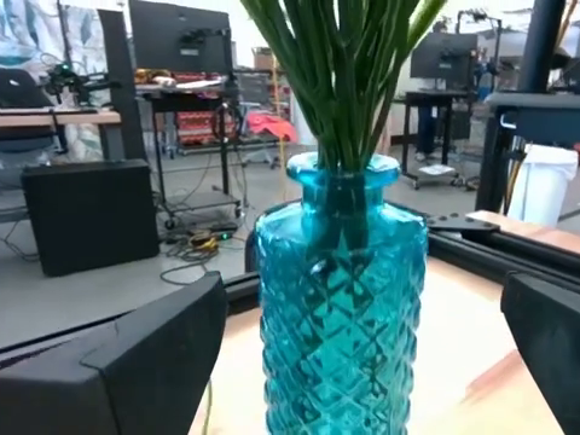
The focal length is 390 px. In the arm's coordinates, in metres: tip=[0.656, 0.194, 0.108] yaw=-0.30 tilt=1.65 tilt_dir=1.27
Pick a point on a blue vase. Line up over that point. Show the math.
Blue vase: pixel (342, 315)
Going straight down, the gripper lands at: (369, 289)
Gap right in the image: about -0.006 m
Gap up in the image: about 0.003 m
Image right, in the arm's axes = (cos(yaw), sin(yaw)) = (cos(-0.30), sin(-0.30)) = (0.955, -0.296)
Image up, in the arm's axes = (-sin(yaw), cos(yaw)) = (0.296, 0.955)
Move = gap right * image right + gap up * image up = -0.006 * (0.955, -0.296) + 0.003 * (0.296, 0.955) = (-0.005, 0.005) m
New position = tip + move = (0.656, 0.194) + (-0.005, 0.005) = (0.651, 0.199) m
Length of the move = sqrt((-0.005)^2 + 0.005^2) = 0.007 m
Lined up before moving (within 0.02 m)? 0.007 < 0.02, so yes
